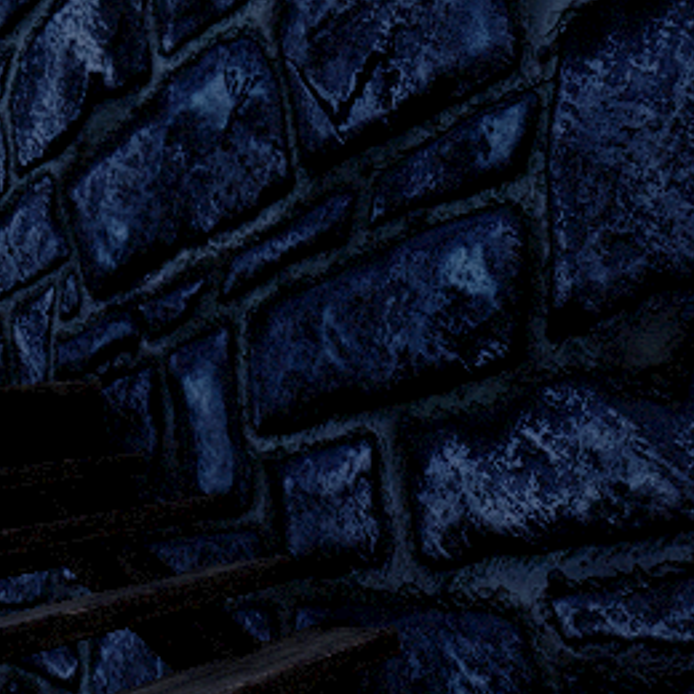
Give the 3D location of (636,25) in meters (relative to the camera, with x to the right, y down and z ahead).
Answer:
(0.61, -0.67, 1.69)

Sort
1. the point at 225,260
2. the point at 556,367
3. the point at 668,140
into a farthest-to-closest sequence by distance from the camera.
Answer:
the point at 225,260 > the point at 556,367 > the point at 668,140

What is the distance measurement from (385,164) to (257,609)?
138 centimetres

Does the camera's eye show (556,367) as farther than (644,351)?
Yes

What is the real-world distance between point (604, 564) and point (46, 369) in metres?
2.59

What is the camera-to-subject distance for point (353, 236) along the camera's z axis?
2.33 metres

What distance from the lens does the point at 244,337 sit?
106 inches

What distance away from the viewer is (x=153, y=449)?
308 centimetres

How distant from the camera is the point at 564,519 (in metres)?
1.84

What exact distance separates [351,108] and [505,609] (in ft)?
4.46

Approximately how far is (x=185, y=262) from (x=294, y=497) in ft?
2.96

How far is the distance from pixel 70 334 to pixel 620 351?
2406 mm

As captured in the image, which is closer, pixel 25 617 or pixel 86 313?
pixel 25 617

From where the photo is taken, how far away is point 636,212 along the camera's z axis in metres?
1.70

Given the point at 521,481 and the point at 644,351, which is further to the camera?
the point at 521,481

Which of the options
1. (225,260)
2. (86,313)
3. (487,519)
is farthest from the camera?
(86,313)

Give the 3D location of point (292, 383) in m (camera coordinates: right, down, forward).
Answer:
(-0.14, 0.10, 2.53)

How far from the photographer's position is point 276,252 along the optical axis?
257cm

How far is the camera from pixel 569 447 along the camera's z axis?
5.99ft

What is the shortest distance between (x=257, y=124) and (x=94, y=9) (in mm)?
1155

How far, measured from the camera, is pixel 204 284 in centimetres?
285

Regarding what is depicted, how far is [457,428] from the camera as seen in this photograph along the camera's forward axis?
2.06 metres

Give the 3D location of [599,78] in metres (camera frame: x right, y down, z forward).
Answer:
(0.55, -0.58, 1.76)
